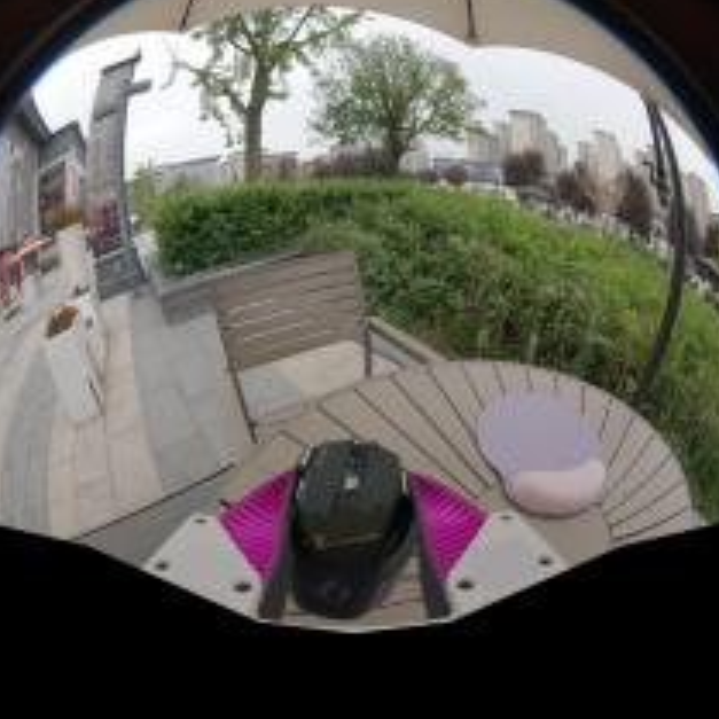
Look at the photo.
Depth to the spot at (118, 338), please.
Depth: 7.7 ft.
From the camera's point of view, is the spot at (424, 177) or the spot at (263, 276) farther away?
The spot at (424, 177), by depth.
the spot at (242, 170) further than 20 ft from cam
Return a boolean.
false
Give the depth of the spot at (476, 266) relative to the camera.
6.0 ft or so.
